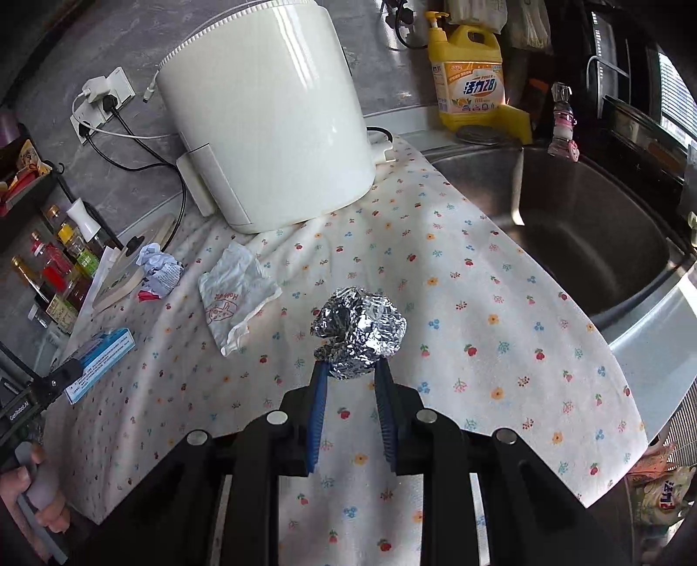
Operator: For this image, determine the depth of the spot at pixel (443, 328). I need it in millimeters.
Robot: 160 mm
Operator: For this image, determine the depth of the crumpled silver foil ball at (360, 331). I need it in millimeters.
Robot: 116 mm
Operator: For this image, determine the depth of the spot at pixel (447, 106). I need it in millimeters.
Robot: 361 mm
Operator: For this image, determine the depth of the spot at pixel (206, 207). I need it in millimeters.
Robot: 356 mm
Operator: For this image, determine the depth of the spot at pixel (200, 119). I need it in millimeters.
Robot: 189 mm
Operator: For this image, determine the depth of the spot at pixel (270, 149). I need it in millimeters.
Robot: 223 mm
